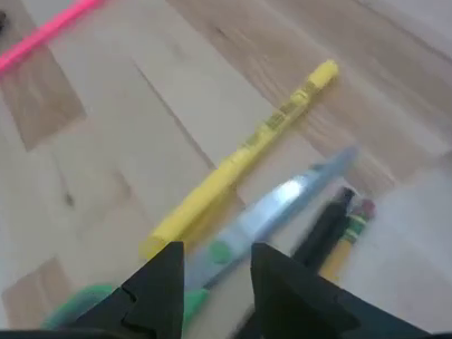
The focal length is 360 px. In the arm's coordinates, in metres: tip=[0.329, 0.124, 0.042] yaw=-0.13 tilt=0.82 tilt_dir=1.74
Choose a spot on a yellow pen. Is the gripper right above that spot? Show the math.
Yellow pen: pixel (239, 168)
Where the gripper would land: (246, 287)
Error right in the image ~ 0.000 m
Error up in the image ~ 0.056 m
Image right, in the arm's axes = (cos(yaw), sin(yaw)) = (cos(-0.13), sin(-0.13)) = (0.992, -0.130)
Image up, in the arm's axes = (-sin(yaw), cos(yaw)) = (0.130, 0.992)
Move = error right * image right + error up * image up = 0.000 * (0.992, -0.130) + 0.056 * (0.130, 0.992) = (0.007, 0.056) m
New position = tip + move = (0.329, 0.124) + (0.007, 0.056) = (0.336, 0.180) m
Distance to move = sqrt(0.007**2 + 0.056**2) = 0.056 m
Lined up (within 0.02 m)? 0.056 >= 0.02, so no
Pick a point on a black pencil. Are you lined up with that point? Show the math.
Black pencil: pixel (324, 232)
Where the gripper would land: (246, 287)
Error right in the image ~ 0.035 m
Error up in the image ~ 0.022 m
Image right, in the arm's axes = (cos(yaw), sin(yaw)) = (cos(-0.13), sin(-0.13)) = (0.992, -0.130)
Image up, in the arm's axes = (-sin(yaw), cos(yaw)) = (0.130, 0.992)
Move = error right * image right + error up * image up = 0.035 * (0.992, -0.130) + 0.022 * (0.130, 0.992) = (0.038, 0.017) m
New position = tip + move = (0.329, 0.124) + (0.038, 0.017) = (0.367, 0.141) m
Distance to move = sqrt(0.038**2 + 0.017**2) = 0.042 m
Lined up (within 0.02 m)? 0.042 >= 0.02, so no
